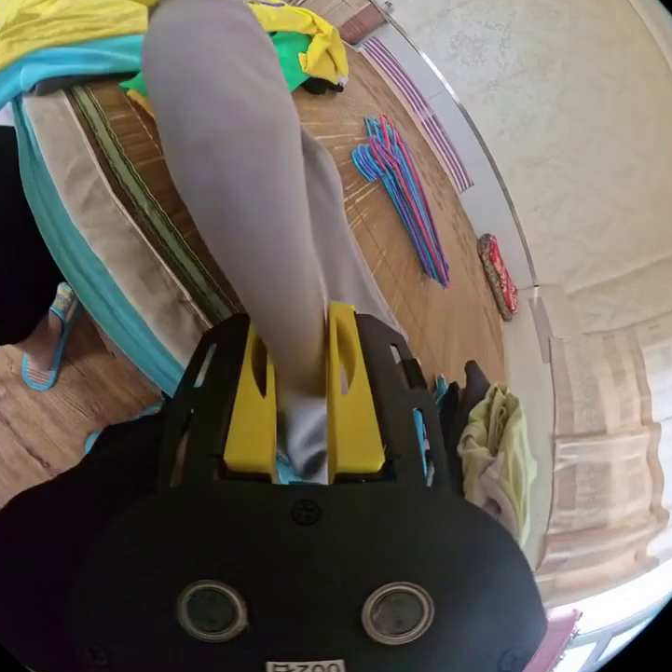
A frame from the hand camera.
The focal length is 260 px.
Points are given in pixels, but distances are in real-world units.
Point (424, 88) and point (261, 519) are 2.6 m apart.
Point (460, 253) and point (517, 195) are 1.4 m apart.
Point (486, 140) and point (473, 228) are 0.8 m apart.
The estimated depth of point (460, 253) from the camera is 1.3 m.
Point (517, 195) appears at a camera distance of 1.8 m.
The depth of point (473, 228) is 2.1 m.
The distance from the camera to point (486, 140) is 1.6 m.
